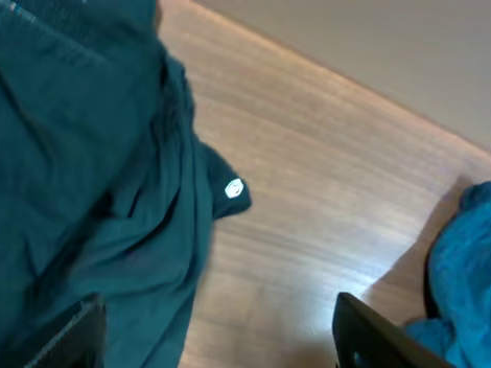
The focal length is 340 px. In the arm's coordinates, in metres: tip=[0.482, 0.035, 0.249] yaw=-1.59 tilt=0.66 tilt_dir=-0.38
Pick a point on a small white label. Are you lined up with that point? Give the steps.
Small white label: at (235, 187)
Going straight down, the gripper lands at: (159, 264)
Error right in the picture ≈ 0.080 m
Error up in the picture ≈ 0.075 m
Picture right, in the arm's axes = (cos(yaw), sin(yaw)) = (cos(-1.59), sin(-1.59)) = (-0.019, -1.000)
Picture up, in the arm's axes = (-sin(yaw), cos(yaw)) = (1.000, -0.019)
Move = error right · picture right + error up · picture up = 0.080 · (-0.019, -1.000) + 0.075 · (1.000, -0.019) = (0.073, -0.081) m
Target = tip + move = (0.482, 0.035) + (0.073, -0.081) = (0.555, -0.046) m
Distance to move = √(0.073² + (-0.081)²) = 0.109 m
Lined up (within 0.02 m)? 0.109 ≥ 0.02, so no
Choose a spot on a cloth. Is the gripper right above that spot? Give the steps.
Cloth: at (59, 181)
Going straight down, the gripper lands at: (159, 264)
Error right in the picture ≈ -0.072 m
Error up in the picture ≈ 0.058 m
Picture right, in the arm's axes = (cos(yaw), sin(yaw)) = (cos(-1.59), sin(-1.59)) = (-0.019, -1.000)
Picture up, in the arm's axes = (-sin(yaw), cos(yaw)) = (1.000, -0.019)
Move = error right · picture right + error up · picture up = -0.072 · (-0.019, -1.000) + 0.058 · (1.000, -0.019) = (0.059, 0.071) m
Target = tip + move = (0.482, 0.035) + (0.059, 0.071) = (0.541, 0.106) m
Distance to move = √(0.059² + 0.071²) = 0.092 m
Lined up (within 0.02 m)? 0.092 ≥ 0.02, so no
